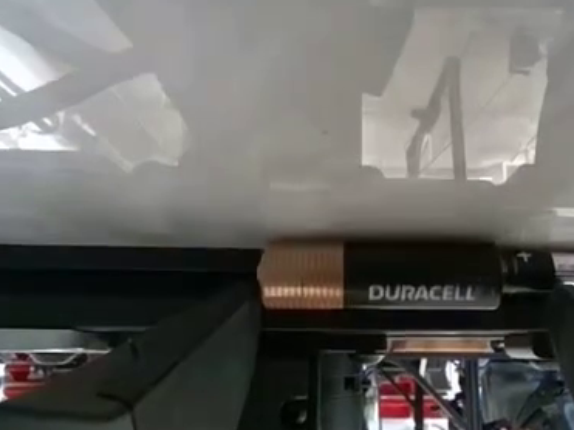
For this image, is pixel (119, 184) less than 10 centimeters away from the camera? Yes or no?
yes
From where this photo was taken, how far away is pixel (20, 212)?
10.6 centimeters
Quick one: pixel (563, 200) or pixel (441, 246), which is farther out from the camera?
pixel (441, 246)
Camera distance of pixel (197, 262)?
12.7 centimeters
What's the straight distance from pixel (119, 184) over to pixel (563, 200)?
7.5 centimeters
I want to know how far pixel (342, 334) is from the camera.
11.0 centimeters
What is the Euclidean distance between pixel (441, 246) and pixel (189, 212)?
5.4 centimeters
